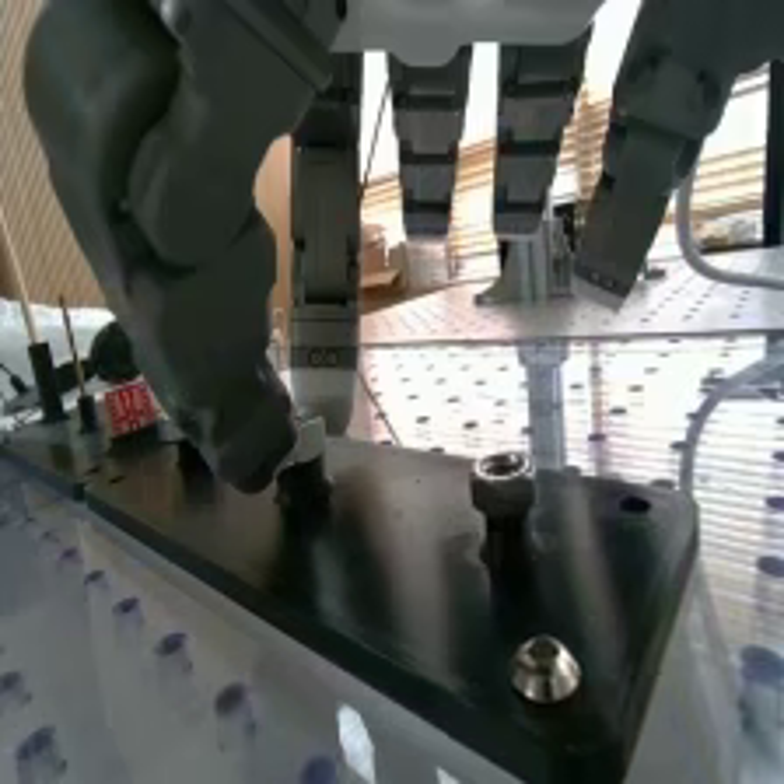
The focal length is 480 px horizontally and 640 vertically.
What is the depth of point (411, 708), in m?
0.077
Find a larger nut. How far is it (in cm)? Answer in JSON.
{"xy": [502, 484], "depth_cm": 9.2}
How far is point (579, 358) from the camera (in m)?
0.253
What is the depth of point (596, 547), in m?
0.096
